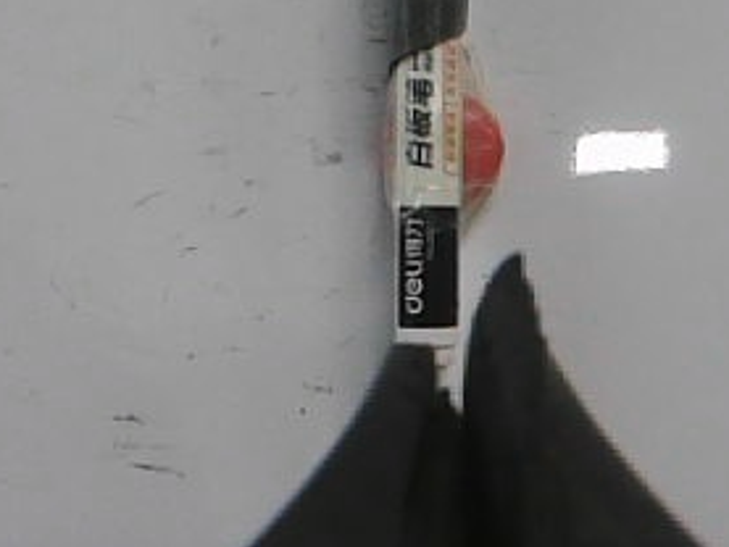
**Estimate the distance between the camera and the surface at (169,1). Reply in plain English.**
I'd estimate 0.332 m.

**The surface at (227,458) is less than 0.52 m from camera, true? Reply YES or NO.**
YES

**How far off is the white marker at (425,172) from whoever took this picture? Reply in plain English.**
It's 0.302 m away.

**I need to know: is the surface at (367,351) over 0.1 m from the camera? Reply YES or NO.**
YES

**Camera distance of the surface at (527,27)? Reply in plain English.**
Roughly 0.322 m.

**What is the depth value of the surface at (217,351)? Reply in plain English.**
0.332 m.

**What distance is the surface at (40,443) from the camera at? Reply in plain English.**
Looks like 0.336 m.

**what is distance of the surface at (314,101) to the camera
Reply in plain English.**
It's about 0.329 m away.

